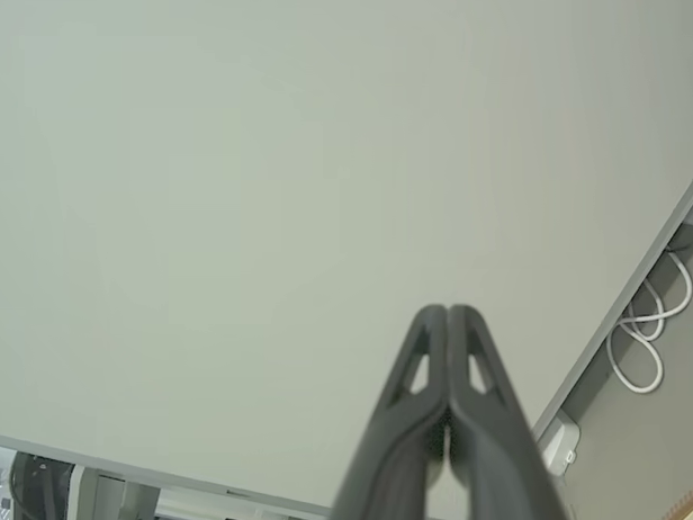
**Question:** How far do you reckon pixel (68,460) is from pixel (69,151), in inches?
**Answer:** That's roughly 20.3 in.

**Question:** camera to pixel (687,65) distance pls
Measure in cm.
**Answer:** Estimated at 59.0 cm.

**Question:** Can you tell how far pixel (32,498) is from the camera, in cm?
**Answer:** It's 102.2 cm away.

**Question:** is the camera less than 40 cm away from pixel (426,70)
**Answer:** No.

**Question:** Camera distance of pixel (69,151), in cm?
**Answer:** The camera is 69.2 cm from pixel (69,151).

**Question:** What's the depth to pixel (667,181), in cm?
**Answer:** 65.3 cm or so.

